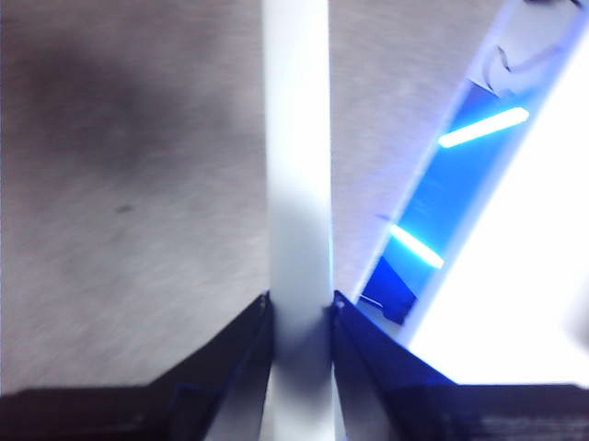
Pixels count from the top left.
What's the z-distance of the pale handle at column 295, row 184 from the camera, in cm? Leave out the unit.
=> 11.5
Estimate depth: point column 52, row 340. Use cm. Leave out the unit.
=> 25.8
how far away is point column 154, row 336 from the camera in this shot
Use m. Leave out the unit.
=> 0.263
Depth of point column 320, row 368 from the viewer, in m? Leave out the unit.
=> 0.117
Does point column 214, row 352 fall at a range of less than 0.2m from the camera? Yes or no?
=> yes
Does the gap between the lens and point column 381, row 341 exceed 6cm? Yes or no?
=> yes
